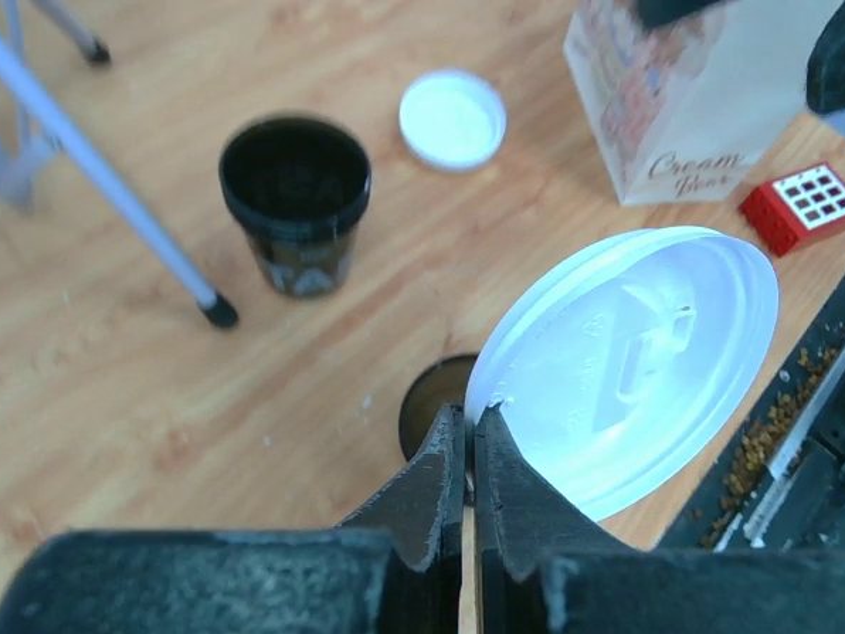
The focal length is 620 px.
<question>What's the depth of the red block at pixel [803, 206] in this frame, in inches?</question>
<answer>21.8 inches</answer>
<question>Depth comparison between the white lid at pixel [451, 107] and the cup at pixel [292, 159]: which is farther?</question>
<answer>The white lid</answer>
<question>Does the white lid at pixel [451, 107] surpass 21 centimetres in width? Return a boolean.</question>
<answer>False</answer>
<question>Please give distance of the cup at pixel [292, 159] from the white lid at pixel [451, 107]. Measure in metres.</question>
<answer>0.193 metres</answer>
